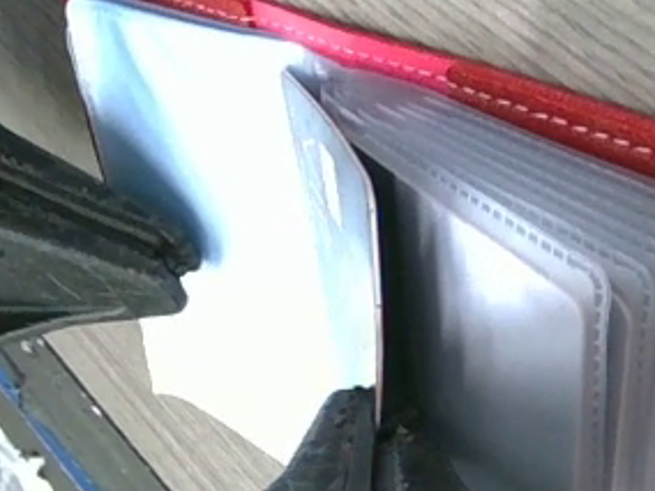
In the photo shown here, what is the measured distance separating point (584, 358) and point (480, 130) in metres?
0.04

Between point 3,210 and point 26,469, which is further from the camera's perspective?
point 26,469

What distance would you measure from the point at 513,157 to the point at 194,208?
0.09 metres

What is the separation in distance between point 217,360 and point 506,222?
0.376ft

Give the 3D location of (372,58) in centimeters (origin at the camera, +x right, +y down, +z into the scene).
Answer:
(0.7, -2.7, 14.5)

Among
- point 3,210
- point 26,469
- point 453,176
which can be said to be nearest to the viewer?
point 453,176

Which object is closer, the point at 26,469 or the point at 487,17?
the point at 487,17

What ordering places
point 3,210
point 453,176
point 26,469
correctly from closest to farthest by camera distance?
1. point 453,176
2. point 3,210
3. point 26,469

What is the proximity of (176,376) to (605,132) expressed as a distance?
140 millimetres

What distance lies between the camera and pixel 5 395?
397 mm

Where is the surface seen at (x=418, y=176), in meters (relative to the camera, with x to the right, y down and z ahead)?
(0.012, -0.009, 0.128)

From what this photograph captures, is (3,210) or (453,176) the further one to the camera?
(3,210)

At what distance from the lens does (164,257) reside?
0.648ft

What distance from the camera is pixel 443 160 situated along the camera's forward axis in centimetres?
12.7

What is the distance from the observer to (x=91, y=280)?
0.635 ft

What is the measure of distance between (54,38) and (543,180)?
143mm

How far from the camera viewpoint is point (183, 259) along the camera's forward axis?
0.651 feet

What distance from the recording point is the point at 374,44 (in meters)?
0.14

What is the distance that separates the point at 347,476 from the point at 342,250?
0.05 meters

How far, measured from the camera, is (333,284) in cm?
16.2

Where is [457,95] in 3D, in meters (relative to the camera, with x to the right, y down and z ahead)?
(0.018, -0.020, 0.136)

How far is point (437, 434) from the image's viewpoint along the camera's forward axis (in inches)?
5.59

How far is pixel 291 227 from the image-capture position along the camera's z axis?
179 mm
